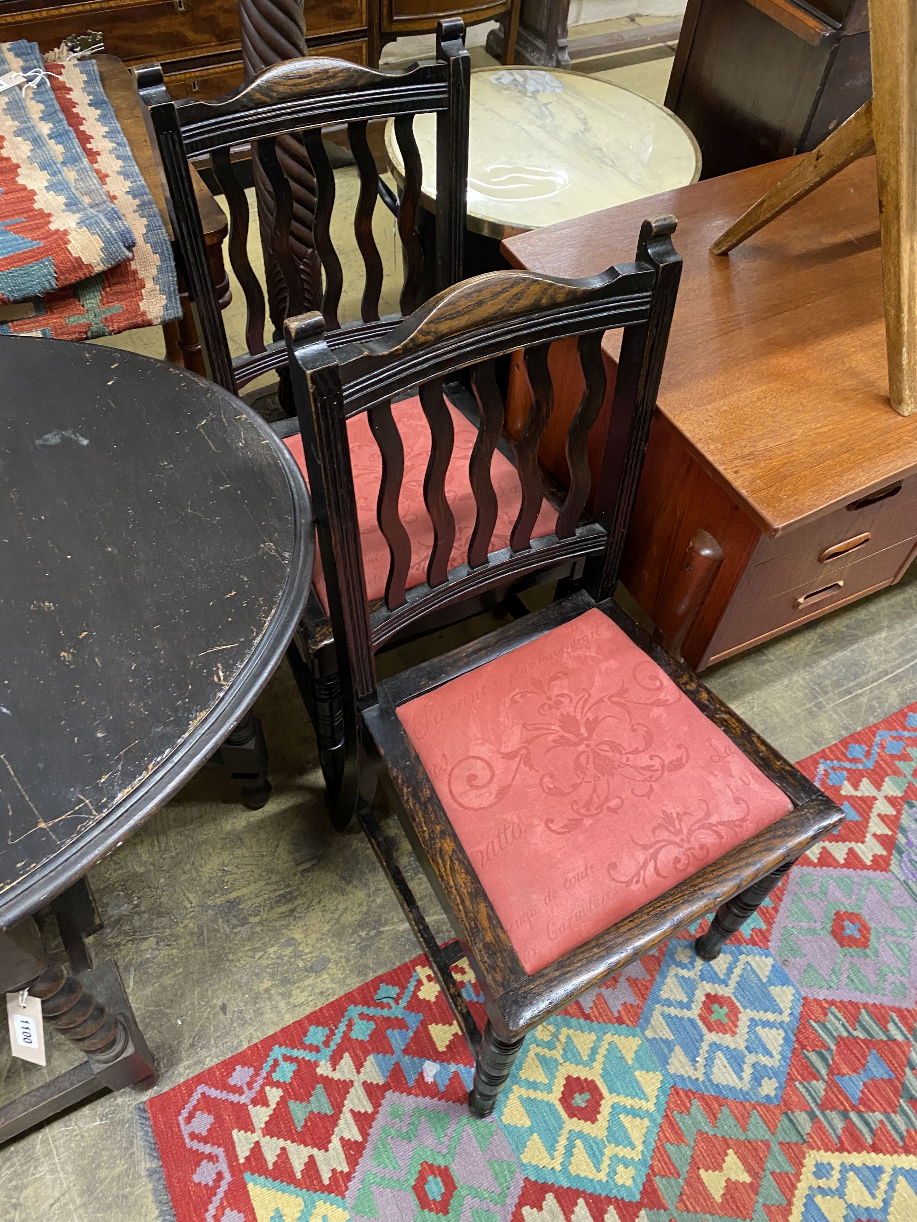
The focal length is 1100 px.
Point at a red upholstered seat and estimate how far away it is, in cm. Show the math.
Position in the image: (581, 782)
Edges: (405, 705), (735, 845)
Apparent span = sqrt((735 - 405)**2 + (845 - 705)**2) = 358 px
Physical span ~ 37.7 cm
Depth = focal length * physical span / apparent span = 1100 * 37.7 / 358 = 115.8 cm
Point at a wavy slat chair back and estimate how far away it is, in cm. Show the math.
Position in the image: (437, 364)
Edges: (330, 617), (672, 218)
Apparent span = sqrt((672 - 330)**2 + (617 - 218)**2) = 526 px
Physical span ~ 49.5 cm
Depth = focal length * physical span / apparent span = 1100 * 49.5 / 526 = 103.5 cm
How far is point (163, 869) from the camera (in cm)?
148.9
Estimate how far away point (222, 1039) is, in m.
1.358
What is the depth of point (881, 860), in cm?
153.8
